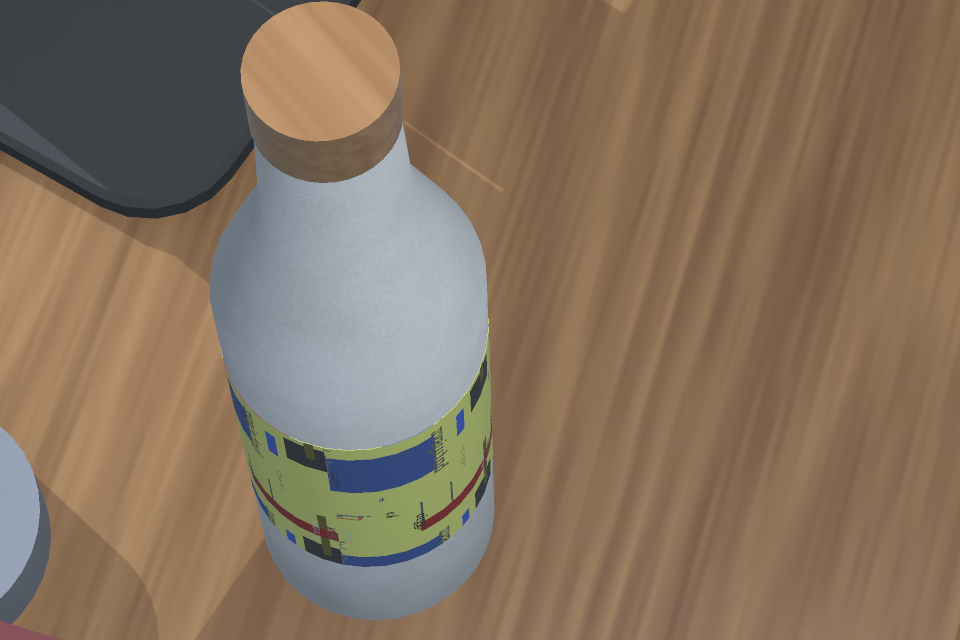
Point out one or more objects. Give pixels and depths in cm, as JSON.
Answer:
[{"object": "bottle", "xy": [354, 329], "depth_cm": 62.1}]

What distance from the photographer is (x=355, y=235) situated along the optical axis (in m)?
0.597

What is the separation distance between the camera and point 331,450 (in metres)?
0.660

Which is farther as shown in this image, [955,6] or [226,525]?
[955,6]

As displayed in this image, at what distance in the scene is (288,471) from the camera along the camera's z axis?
682mm

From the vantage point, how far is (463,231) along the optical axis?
64.3cm

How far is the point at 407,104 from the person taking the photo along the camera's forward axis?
32.48 inches

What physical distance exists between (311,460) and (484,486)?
0.244 feet

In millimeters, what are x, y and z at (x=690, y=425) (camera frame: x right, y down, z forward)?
(55, 27, 784)

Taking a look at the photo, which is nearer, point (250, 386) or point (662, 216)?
point (250, 386)

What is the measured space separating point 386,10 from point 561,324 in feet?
0.352

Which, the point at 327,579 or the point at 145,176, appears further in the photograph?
the point at 145,176

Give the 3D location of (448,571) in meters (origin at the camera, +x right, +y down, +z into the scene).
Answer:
(-0.008, 0.063, 0.750)

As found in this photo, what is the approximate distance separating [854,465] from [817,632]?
0.047 metres

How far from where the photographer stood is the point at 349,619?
76.4 cm

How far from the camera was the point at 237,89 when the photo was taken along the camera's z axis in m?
0.816

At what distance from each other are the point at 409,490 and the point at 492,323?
118 mm

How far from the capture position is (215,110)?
814 millimetres
